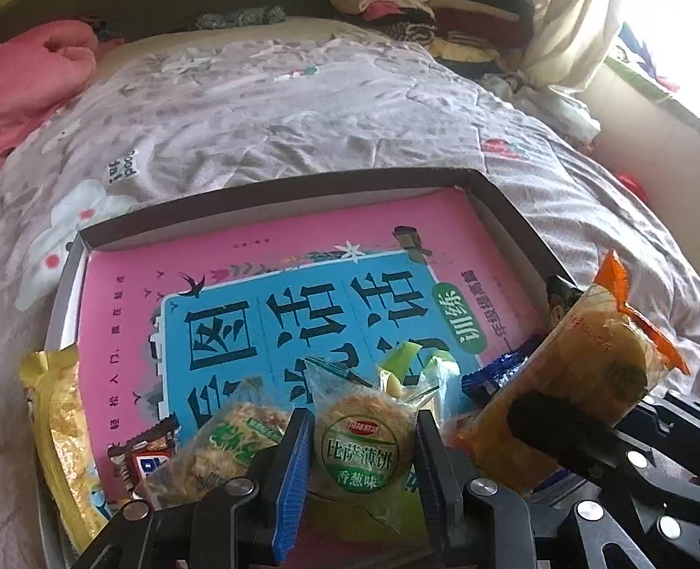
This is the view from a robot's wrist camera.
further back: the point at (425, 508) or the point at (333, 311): The point at (333, 311).
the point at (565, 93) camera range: 107.9 centimetres.
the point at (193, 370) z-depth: 16.6 centimetres.
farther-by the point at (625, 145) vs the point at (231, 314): 96.8 centimetres.
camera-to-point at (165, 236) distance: 21.8 centimetres.
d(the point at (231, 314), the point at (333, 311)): 5.7 centimetres.
